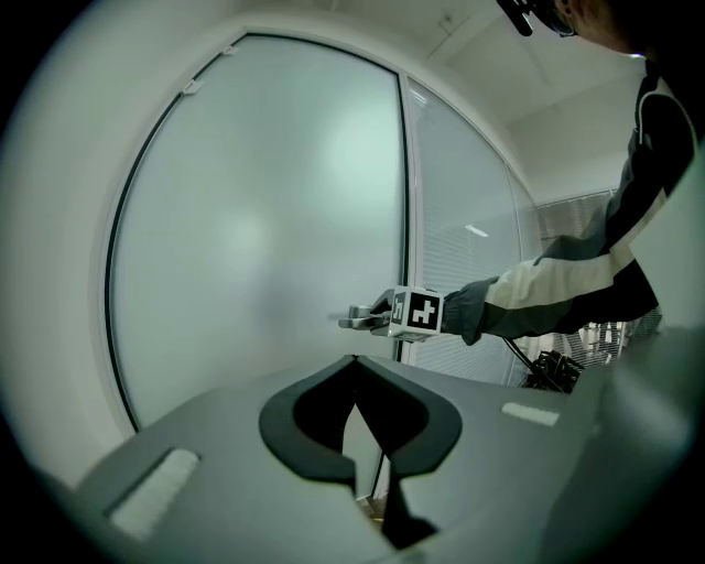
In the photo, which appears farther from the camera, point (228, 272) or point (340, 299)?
point (340, 299)

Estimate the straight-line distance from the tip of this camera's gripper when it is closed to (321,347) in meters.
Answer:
0.370

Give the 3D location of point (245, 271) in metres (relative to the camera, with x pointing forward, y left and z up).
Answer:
(0.364, 0.264, 0.020)

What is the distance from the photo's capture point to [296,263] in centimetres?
41.6

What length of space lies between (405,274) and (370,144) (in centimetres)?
48.4

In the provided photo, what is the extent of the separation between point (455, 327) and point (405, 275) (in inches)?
10.20

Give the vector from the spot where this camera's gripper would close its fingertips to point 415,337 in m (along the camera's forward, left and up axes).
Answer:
(0.159, -0.100, -0.047)

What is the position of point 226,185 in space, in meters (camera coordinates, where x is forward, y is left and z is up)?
(0.336, 0.330, 0.245)

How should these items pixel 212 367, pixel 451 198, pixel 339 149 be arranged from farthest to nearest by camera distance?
pixel 451 198
pixel 339 149
pixel 212 367

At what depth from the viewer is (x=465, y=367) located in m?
0.674

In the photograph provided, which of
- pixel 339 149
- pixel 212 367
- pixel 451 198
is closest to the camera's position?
pixel 212 367

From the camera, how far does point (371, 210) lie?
49.9cm

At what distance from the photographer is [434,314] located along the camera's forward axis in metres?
0.255

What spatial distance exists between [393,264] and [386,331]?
0.244m

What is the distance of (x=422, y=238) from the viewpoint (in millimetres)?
545

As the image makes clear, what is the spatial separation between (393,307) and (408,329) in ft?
0.183

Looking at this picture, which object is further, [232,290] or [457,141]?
[457,141]

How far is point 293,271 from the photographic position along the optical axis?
0.413 metres

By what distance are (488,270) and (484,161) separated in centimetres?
78.4

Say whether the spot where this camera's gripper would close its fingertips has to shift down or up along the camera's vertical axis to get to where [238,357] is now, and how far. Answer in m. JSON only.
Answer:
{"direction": "down", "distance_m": 0.143}

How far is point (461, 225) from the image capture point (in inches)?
25.57

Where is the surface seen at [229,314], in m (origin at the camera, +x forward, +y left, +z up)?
(0.346, 0.300, -0.085)

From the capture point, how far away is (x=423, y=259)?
1.809ft

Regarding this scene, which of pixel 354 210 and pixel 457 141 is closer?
pixel 354 210

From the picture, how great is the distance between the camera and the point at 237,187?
0.349 m

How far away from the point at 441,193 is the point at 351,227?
44.1 cm

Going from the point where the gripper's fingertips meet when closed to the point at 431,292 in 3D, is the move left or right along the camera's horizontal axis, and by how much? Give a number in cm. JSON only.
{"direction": "right", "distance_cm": 12.2}
